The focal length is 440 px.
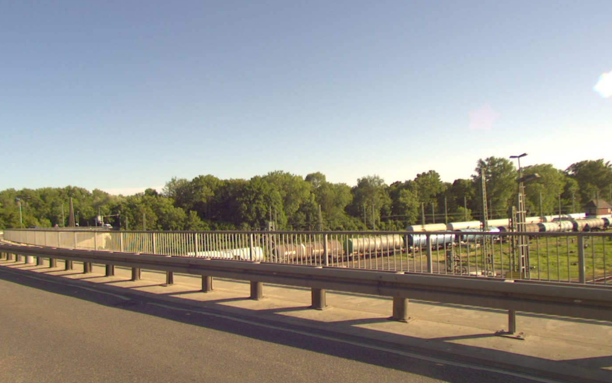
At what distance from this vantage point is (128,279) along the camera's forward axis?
9.86 meters

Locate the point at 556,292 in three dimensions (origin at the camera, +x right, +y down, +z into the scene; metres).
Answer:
(2.55, 1.02, 4.78)

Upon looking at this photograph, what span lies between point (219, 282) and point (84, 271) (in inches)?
188

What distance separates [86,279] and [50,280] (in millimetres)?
1422

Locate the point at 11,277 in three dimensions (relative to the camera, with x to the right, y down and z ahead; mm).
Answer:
(-8709, 2465, 12083)

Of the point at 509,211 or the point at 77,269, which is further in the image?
the point at 509,211

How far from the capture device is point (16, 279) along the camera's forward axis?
11.5 meters

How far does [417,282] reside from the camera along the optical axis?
5.65 meters

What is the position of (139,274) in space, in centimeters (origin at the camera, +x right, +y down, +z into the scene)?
(-393, 189, 992)

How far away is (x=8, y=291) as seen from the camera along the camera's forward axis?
9.21 m

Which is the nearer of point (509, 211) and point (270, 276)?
point (270, 276)

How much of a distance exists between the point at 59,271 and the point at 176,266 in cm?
607

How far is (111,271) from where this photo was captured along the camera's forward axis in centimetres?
1080

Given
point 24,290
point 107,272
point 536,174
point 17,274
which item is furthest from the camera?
point 536,174

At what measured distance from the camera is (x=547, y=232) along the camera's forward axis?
292 inches

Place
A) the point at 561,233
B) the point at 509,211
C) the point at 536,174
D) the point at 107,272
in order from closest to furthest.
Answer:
the point at 561,233 → the point at 107,272 → the point at 536,174 → the point at 509,211

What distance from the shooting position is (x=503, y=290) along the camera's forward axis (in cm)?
511

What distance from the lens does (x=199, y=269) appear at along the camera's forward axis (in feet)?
26.2

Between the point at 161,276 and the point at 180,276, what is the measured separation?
0.59 meters

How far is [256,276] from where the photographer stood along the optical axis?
713 cm

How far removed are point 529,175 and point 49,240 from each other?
22.1 m

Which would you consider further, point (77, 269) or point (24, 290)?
point (77, 269)

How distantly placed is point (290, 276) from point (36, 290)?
264 inches
